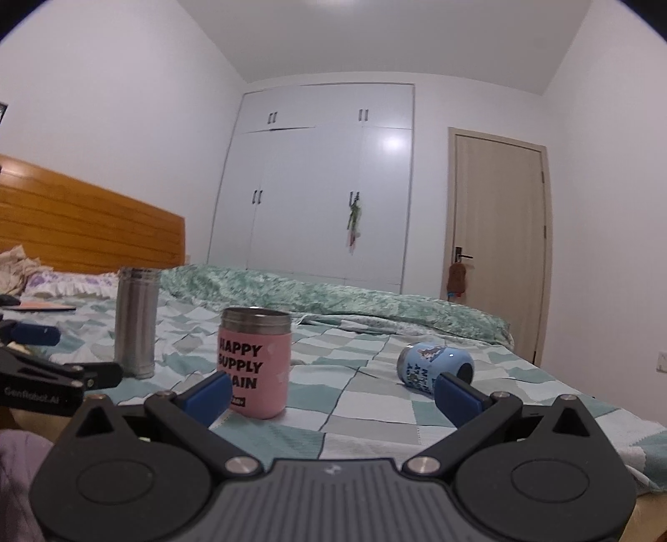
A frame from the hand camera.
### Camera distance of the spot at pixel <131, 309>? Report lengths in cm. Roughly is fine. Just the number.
34

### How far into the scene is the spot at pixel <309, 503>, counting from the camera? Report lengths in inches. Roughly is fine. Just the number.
2

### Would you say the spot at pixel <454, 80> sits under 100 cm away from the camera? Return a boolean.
false

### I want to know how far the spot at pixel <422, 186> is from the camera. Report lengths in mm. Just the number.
2271

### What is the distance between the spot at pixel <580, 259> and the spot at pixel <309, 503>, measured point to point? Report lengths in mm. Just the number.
2348

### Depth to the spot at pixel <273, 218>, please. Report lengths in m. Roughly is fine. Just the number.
2.53

